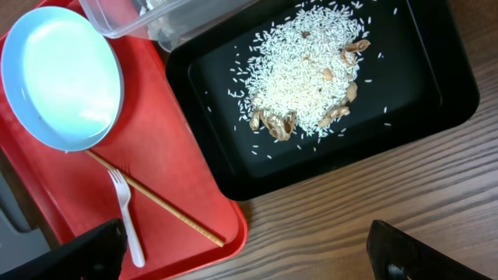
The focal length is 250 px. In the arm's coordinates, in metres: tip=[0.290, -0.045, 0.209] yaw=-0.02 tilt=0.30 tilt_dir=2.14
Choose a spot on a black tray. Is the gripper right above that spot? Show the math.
Black tray: at (424, 85)
Going straight down, the gripper lands at: (277, 138)
Gap right in the image ≈ 0.153 m
Gap up in the image ≈ 0.060 m
Image right, in the arm's axes = (cos(yaw), sin(yaw)) = (cos(-0.02), sin(-0.02)) = (1.000, -0.020)
Image up, in the arm's axes = (-sin(yaw), cos(yaw)) = (0.020, 1.000)
Move = gap right × image right + gap up × image up = 0.153 × (1.000, -0.020) + 0.060 × (0.020, 1.000) = (0.154, 0.057) m
New position = tip + move = (0.290, -0.045) + (0.154, 0.057) = (0.444, 0.012) m
Distance to move = √(0.154² + 0.057²) = 0.164 m
Lined up (within 0.02 m)? 0.164 ≥ 0.02, so no
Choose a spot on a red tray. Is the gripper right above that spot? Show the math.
Red tray: at (149, 146)
Going straight down, the gripper lands at: (277, 138)
Gap right in the image ≈ -0.175 m
Gap up in the image ≈ -0.020 m
Image right, in the arm's axes = (cos(yaw), sin(yaw)) = (cos(-0.02), sin(-0.02)) = (1.000, -0.020)
Image up, in the arm's axes = (-sin(yaw), cos(yaw)) = (0.020, 1.000)
Move = gap right × image right + gap up × image up = -0.175 × (1.000, -0.020) + (-0.020) × (0.020, 1.000) = (-0.175, -0.017) m
New position = tip + move = (0.290, -0.045) + (-0.175, -0.017) = (0.115, -0.062) m
Distance to move = √((-0.175)² + (-0.017)²) = 0.176 m
Lined up (within 0.02 m)? 0.176 ≥ 0.02, so no
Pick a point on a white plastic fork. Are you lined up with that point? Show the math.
White plastic fork: at (123, 193)
Going straight down, the gripper lands at: (277, 138)
Gap right in the image ≈ -0.219 m
Gap up in the image ≈ -0.089 m
Image right, in the arm's axes = (cos(yaw), sin(yaw)) = (cos(-0.02), sin(-0.02)) = (1.000, -0.020)
Image up, in the arm's axes = (-sin(yaw), cos(yaw)) = (0.020, 1.000)
Move = gap right × image right + gap up × image up = -0.219 × (1.000, -0.020) + (-0.089) × (0.020, 1.000) = (-0.221, -0.085) m
New position = tip + move = (0.290, -0.045) + (-0.221, -0.085) = (0.069, -0.130) m
Distance to move = √((-0.221)² + (-0.085)²) = 0.237 m
Lined up (within 0.02 m)? 0.237 ≥ 0.02, so no
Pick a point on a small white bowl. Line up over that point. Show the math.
Small white bowl: at (61, 69)
Going straight down, the gripper lands at: (277, 138)
Gap right in the image ≈ -0.299 m
Gap up in the image ≈ 0.084 m
Image right, in the arm's axes = (cos(yaw), sin(yaw)) = (cos(-0.02), sin(-0.02)) = (1.000, -0.020)
Image up, in the arm's axes = (-sin(yaw), cos(yaw)) = (0.020, 1.000)
Move = gap right × image right + gap up × image up = -0.299 × (1.000, -0.020) + 0.084 × (0.020, 1.000) = (-0.297, 0.090) m
New position = tip + move = (0.290, -0.045) + (-0.297, 0.090) = (-0.007, 0.045) m
Distance to move = √((-0.297)² + 0.090²) = 0.310 m
Lined up already (within 0.02 m)? 0.310 ≥ 0.02, so no
